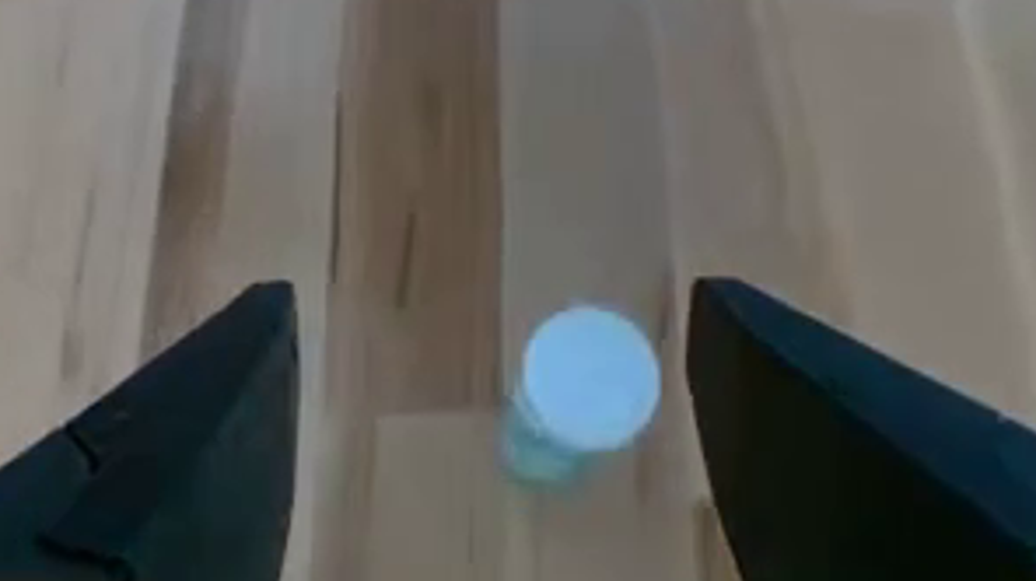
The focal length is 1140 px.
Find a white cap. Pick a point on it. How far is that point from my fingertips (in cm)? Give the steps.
Where the fingertips would meet: pixel (516, 323), depth ≈ 10.9 cm
White cap: pixel (586, 397), depth ≈ 21.0 cm
Forward = object depth - fingertip depth = 21.0 - 10.9 = 10.1 cm
Right of the fingertips ≈ 2.3 cm
Down from the fingertips ≈ 3.1 cm
Straight-line distance = √(forward² + right² + down²) = √(10.1² + 2.3² + 3.1²) = 10.8 cm
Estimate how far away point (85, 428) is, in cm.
7.4
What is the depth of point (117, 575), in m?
0.057
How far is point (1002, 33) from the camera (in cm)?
32.3
